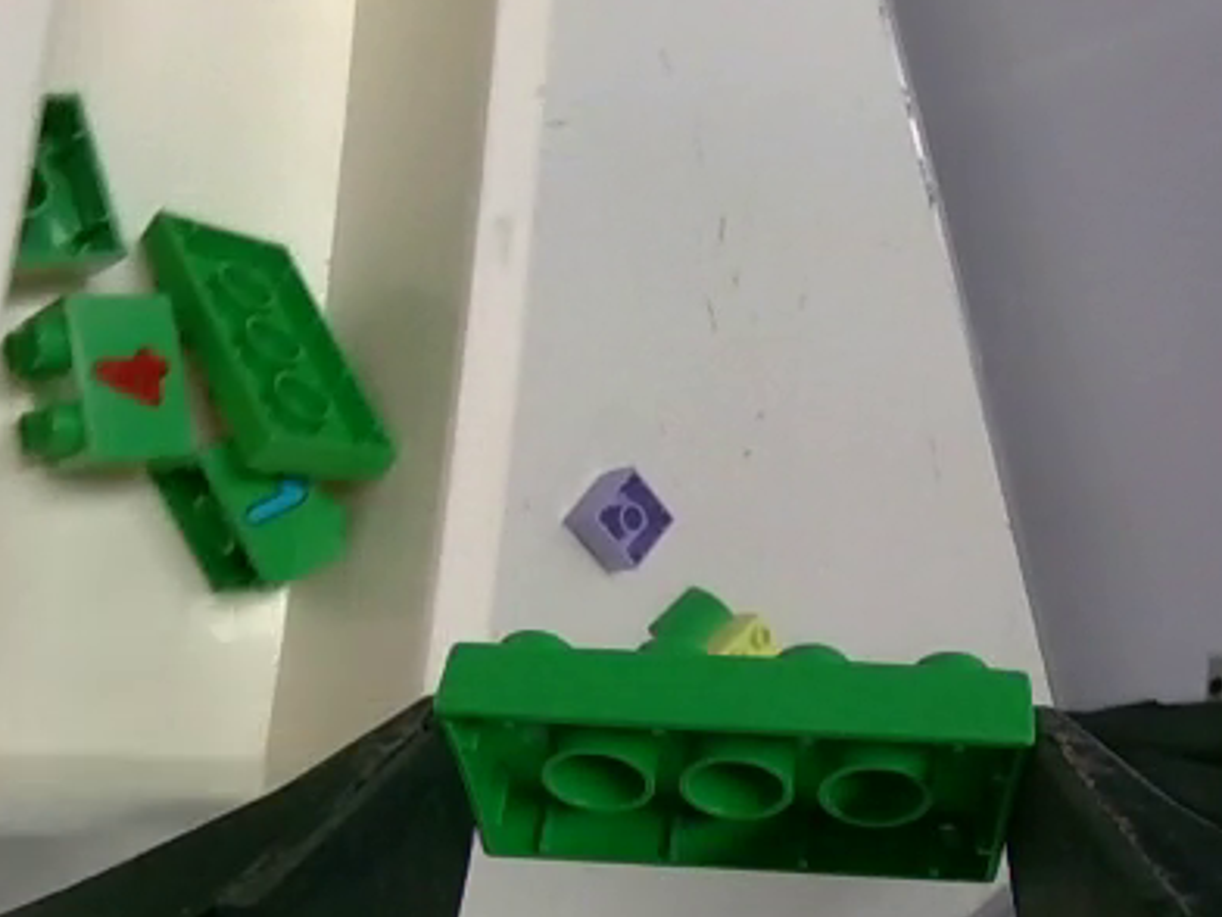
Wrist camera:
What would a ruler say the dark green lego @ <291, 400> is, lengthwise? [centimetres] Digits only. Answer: 7
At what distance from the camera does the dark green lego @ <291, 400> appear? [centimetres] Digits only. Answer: 26
